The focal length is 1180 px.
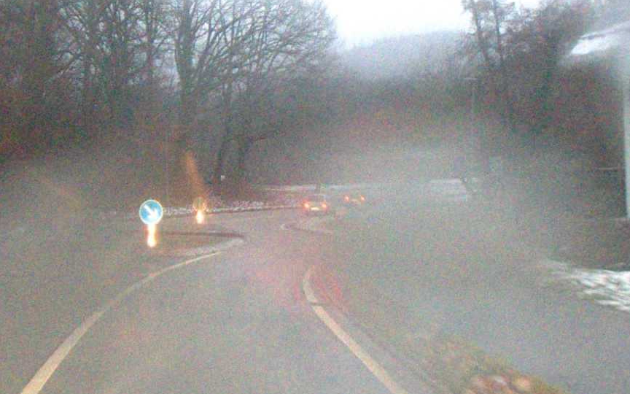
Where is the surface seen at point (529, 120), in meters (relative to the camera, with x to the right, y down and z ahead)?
(10.22, -3.52, 57.57)

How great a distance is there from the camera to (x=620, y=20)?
4022 cm

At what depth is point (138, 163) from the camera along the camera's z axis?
1176 inches

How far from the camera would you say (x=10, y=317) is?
14416mm

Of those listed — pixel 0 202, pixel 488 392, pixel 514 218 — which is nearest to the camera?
pixel 488 392

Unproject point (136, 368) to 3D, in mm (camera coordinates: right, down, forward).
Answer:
(-1608, 1468, 10522)

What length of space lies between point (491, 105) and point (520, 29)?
3.88 metres

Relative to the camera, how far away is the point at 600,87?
61.1 metres

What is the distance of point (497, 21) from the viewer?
194 ft

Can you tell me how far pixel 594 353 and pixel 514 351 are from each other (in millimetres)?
730

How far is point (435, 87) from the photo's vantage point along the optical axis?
7398cm

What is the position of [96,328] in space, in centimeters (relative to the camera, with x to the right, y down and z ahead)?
(-253, 145, 1348)

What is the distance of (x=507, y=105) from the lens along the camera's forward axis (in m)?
60.7

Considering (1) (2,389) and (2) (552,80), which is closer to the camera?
(1) (2,389)

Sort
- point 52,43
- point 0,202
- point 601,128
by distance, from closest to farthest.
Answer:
point 52,43 < point 0,202 < point 601,128

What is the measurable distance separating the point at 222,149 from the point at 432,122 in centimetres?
4554

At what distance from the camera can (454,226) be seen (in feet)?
160

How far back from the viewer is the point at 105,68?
33.8m

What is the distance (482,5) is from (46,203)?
978 inches

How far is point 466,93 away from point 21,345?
5073 cm

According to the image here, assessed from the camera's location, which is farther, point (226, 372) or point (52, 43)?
point (52, 43)

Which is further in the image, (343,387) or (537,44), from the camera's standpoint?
(537,44)

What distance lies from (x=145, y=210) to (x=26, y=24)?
7563mm
